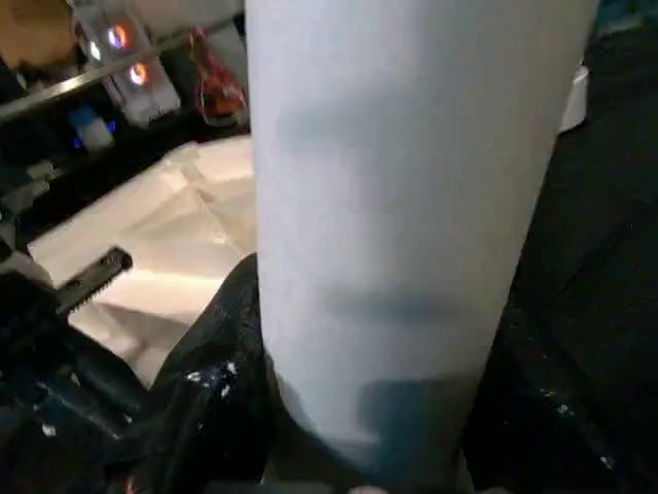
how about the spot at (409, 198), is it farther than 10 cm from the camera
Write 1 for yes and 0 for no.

0

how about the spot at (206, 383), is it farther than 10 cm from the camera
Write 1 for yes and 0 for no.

0

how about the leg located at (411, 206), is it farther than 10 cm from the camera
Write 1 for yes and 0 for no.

0

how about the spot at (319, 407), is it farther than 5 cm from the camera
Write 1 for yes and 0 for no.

1

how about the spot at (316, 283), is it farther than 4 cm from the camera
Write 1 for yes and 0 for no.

1

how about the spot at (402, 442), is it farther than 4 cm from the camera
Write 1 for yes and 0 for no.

1

